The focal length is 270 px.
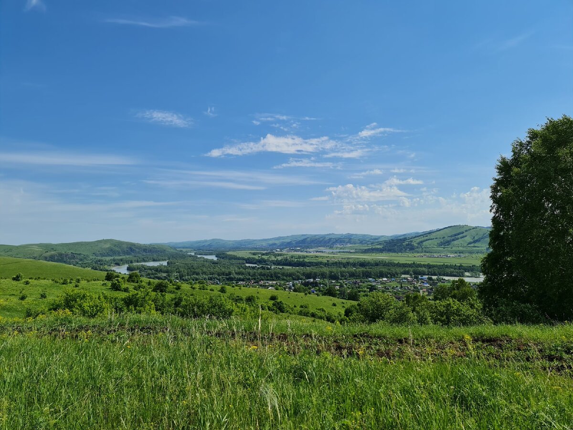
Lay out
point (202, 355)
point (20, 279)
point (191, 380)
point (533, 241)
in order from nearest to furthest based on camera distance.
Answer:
point (191, 380)
point (202, 355)
point (533, 241)
point (20, 279)

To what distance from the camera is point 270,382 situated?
14.6ft

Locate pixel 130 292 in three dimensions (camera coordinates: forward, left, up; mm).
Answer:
(66375, 38020, -18749)

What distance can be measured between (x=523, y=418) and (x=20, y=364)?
27.8 feet

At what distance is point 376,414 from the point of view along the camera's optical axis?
11.7 feet

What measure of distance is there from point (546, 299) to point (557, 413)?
945 inches

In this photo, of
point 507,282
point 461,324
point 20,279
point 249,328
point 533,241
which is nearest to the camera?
point 249,328

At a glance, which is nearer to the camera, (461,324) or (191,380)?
(191,380)

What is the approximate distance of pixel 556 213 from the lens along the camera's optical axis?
18672 mm

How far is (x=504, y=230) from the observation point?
2417 cm

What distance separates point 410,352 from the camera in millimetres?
6430

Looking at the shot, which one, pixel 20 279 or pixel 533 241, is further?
pixel 20 279

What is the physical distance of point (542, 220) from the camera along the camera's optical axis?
19.2m

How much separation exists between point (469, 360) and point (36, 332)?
13741 mm

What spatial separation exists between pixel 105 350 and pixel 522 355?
34.7 ft

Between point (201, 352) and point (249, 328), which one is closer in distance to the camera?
point (201, 352)

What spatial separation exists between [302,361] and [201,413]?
2.61m

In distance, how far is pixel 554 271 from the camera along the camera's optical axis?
57.4 ft

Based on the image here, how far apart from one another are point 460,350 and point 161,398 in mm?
7687

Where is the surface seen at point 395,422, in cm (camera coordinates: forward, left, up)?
(331, -132, -251)

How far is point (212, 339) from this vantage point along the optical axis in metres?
7.67

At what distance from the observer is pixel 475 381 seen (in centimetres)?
427

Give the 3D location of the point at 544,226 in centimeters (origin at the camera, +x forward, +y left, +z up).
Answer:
(1856, -1755, -80)
